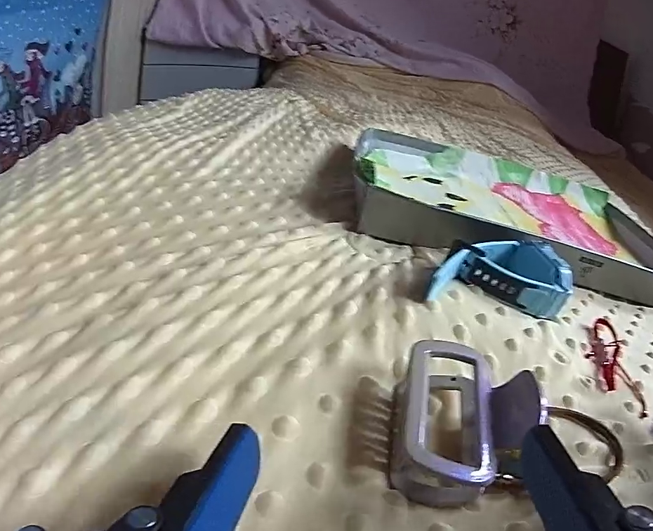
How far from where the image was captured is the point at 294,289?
0.222 metres

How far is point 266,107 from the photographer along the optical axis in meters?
0.585

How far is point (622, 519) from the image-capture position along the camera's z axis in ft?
0.184

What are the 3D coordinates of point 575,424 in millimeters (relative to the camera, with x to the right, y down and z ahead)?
(120, 76, 174)

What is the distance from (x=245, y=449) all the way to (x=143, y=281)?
12.8cm

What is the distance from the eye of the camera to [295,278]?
23.0 centimetres

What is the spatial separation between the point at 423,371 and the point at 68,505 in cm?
13.5

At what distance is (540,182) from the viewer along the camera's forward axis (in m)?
0.504

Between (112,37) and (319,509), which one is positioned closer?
(319,509)

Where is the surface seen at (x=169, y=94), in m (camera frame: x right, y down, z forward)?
(-0.548, -0.590, 1.338)

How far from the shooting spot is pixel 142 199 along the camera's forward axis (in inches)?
10.91

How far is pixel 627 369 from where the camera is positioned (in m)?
0.212

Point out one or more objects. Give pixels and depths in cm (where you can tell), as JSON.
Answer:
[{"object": "red cord bracelet", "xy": [605, 357]}, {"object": "blue watch", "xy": [510, 279], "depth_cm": 24.2}, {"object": "brown hair band", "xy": [585, 436]}, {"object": "grey tray", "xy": [467, 225], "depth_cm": 28.6}]

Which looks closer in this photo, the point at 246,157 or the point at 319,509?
the point at 319,509

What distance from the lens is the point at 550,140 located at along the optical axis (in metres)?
1.060

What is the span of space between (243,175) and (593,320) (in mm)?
295

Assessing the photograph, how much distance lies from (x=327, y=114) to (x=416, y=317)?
507 millimetres
